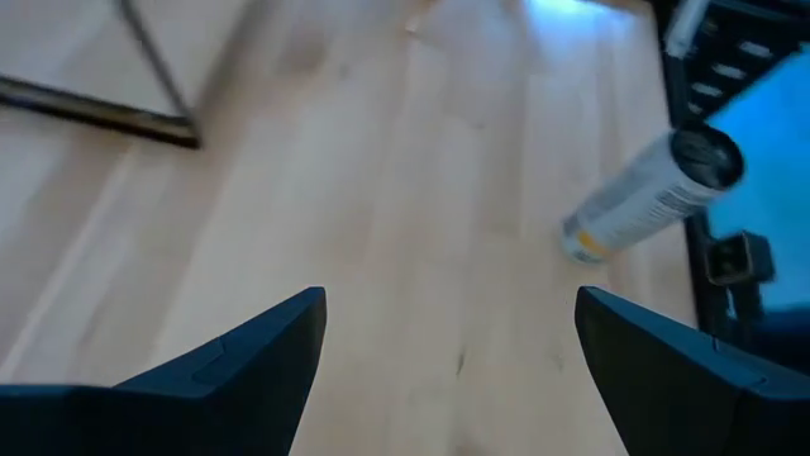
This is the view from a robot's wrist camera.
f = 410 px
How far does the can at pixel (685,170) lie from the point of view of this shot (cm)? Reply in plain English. The can at pixel (685,170) sits 26.0 centimetres from the camera.
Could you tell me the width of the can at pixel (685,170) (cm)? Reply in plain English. For the can at pixel (685,170), the width is 5.1 centimetres.
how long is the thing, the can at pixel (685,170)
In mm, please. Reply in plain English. The longest visible dimension of the can at pixel (685,170) is 154 millimetres.
